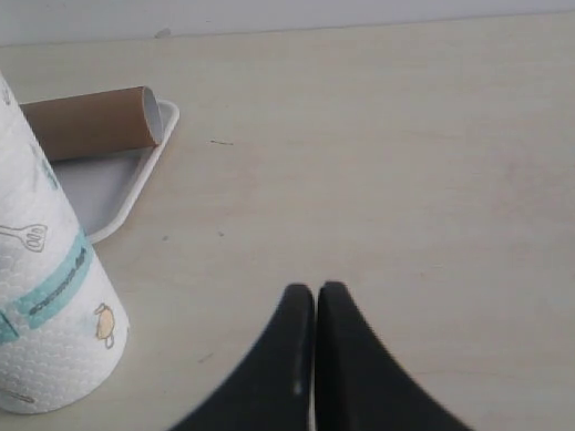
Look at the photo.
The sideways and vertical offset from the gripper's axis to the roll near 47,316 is 12 cm to the left and 8 cm down.
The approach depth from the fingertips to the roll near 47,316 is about 12 cm.
